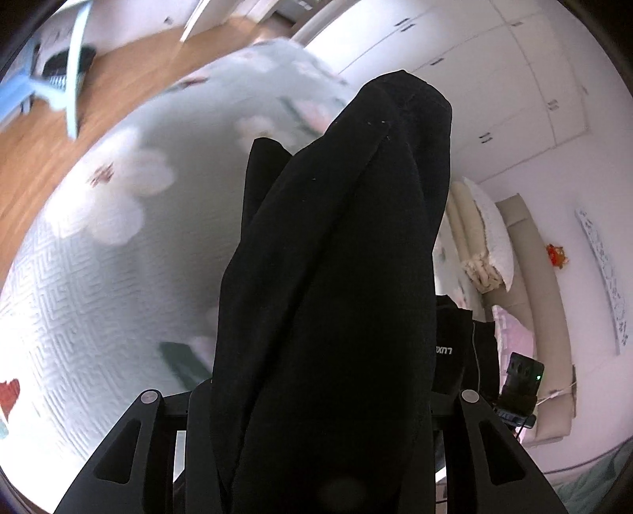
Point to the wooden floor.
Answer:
[131, 75]

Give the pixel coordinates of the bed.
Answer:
[99, 277]

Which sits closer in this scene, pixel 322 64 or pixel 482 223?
pixel 322 64

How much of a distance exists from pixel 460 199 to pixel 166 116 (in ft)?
5.348

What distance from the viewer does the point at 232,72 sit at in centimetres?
45.0

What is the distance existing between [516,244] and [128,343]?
2245 millimetres

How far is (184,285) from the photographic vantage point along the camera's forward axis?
26.8cm

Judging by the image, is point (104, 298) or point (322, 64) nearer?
point (104, 298)

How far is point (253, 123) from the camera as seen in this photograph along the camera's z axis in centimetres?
43.6

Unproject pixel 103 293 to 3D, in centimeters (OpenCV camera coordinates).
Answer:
(-22.9, 2.5, 19.6)

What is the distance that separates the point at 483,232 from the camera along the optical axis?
1177mm

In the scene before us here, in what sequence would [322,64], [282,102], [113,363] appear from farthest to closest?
[322,64] → [282,102] → [113,363]

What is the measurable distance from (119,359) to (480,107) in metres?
2.598

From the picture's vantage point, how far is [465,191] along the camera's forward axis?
54.02 inches

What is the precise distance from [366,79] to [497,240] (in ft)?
5.125

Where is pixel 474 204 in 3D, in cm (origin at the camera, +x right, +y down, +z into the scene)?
(103.8, -42.4, 129.7)

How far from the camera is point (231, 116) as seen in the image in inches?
15.85

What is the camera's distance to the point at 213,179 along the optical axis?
337 millimetres

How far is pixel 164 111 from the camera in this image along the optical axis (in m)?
0.305
